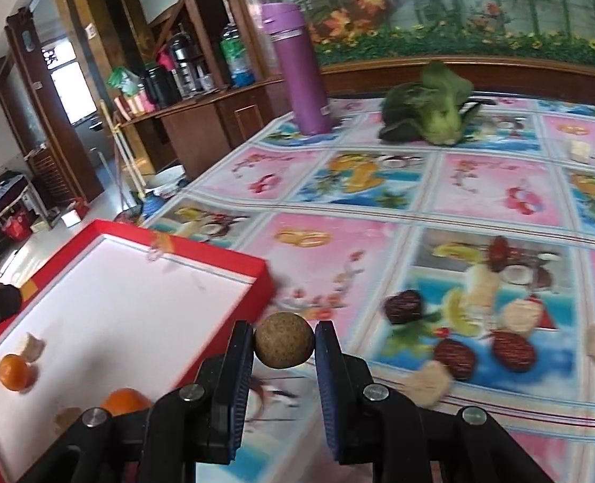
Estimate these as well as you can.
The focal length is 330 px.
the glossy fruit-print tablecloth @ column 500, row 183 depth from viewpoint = 27 cm.
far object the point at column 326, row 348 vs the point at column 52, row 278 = The point at column 52, row 278.
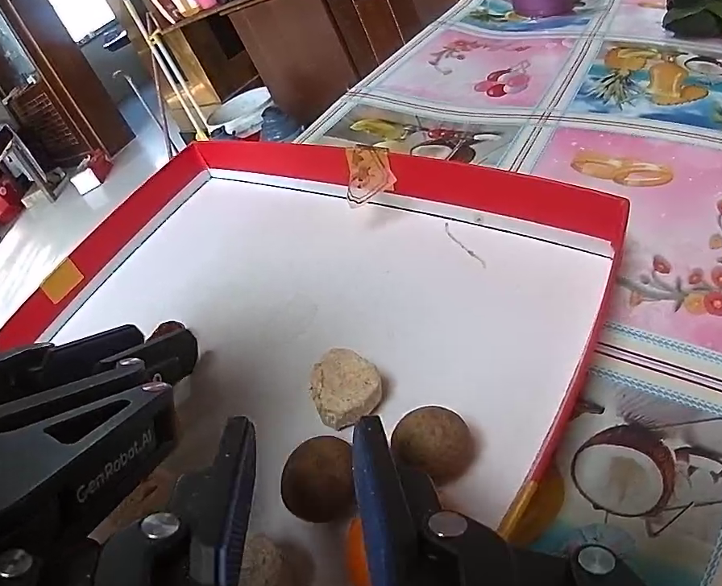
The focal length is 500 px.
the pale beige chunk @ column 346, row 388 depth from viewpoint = 16 cm.
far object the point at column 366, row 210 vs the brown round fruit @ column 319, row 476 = The point at column 366, row 210.
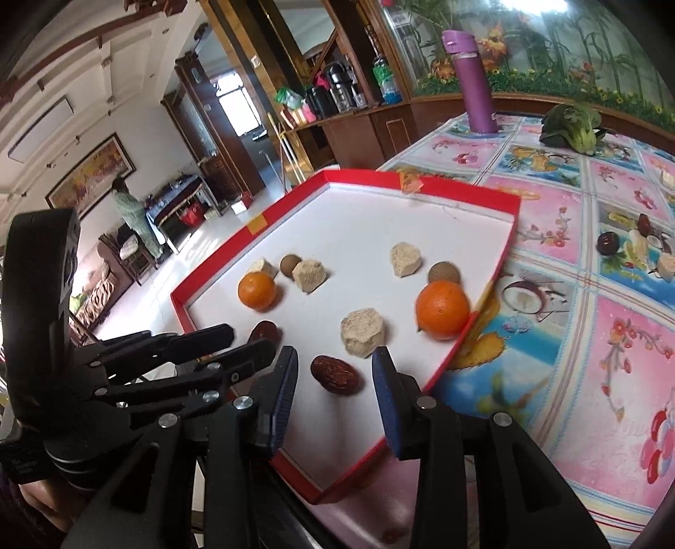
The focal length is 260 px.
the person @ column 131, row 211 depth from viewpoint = 258 cm.
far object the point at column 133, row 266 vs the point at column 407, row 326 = The point at column 133, row 266.
